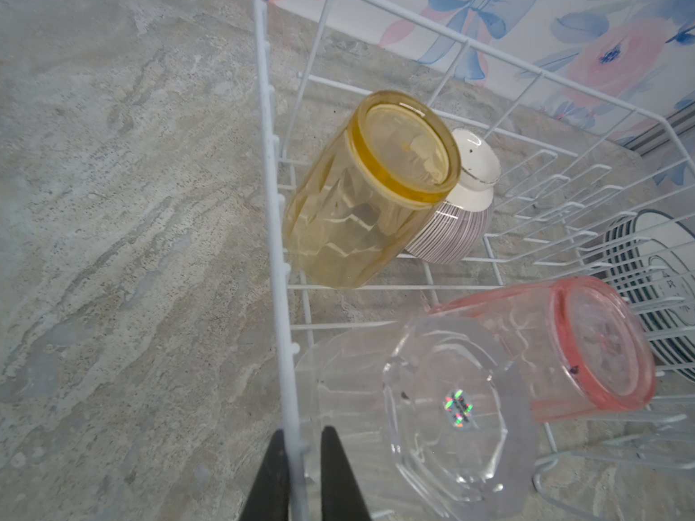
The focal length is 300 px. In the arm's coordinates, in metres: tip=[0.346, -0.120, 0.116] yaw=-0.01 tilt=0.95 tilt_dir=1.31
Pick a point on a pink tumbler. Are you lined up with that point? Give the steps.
Pink tumbler: pixel (565, 326)
Going straight down, the gripper lands at: (245, 436)
Error right in the image ~ 0.123 m
Error up in the image ~ 0.042 m
Image right, in the arm's axes = (cos(yaw), sin(yaw)) = (cos(-0.01), sin(-0.01)) = (1.000, -0.010)
Image up, in the arm's axes = (-sin(yaw), cos(yaw)) = (0.010, 1.000)
Move = error right * image right + error up * image up = 0.123 * (1.000, -0.010) + 0.042 * (0.010, 1.000) = (0.123, 0.041) m
New position = tip + move = (0.346, -0.120) + (0.123, 0.041) = (0.469, -0.079) m
Distance to move = sqrt(0.123**2 + 0.041**2) = 0.130 m
Lined up (within 0.02 m)? 0.130 >= 0.02, so no
